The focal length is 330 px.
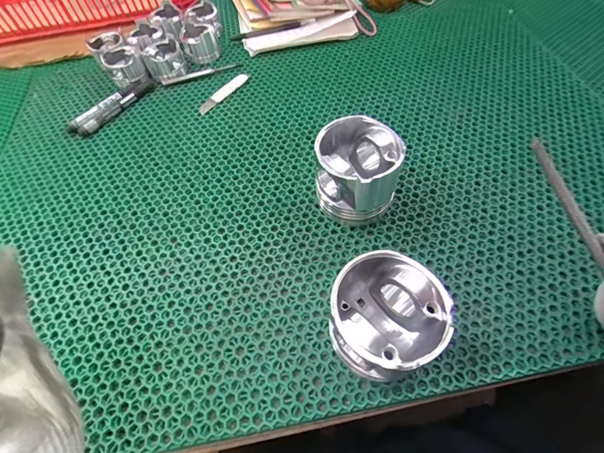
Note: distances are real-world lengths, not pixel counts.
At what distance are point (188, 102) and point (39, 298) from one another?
351 millimetres

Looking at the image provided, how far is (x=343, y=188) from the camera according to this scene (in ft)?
1.120

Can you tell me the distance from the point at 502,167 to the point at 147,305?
0.471 meters

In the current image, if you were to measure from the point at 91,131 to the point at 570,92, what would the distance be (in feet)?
2.427

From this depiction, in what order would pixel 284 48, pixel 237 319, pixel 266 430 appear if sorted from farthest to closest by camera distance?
pixel 284 48
pixel 237 319
pixel 266 430

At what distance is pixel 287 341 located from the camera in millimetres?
334

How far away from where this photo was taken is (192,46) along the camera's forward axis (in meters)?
0.568

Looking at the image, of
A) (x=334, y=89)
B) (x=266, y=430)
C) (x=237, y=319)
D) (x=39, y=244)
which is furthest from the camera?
(x=334, y=89)

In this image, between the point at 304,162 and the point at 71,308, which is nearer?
the point at 71,308

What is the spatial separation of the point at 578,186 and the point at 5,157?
0.805m

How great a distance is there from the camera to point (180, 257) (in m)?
0.389

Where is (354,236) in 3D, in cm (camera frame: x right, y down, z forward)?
(6.2, 1.2, 39.1)

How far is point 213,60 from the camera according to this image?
0.595 meters

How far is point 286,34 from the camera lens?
60.2cm

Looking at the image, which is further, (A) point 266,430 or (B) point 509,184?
(B) point 509,184

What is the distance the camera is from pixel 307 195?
42.8cm

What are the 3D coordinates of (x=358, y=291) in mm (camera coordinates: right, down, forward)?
(55, 63, 317)

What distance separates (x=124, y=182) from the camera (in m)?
0.457

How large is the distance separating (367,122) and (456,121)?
0.197 metres

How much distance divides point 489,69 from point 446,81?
0.080 m

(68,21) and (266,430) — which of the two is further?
(68,21)

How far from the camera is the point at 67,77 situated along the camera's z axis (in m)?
0.592

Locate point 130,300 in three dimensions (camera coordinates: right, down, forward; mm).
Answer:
(-192, 82, 365)
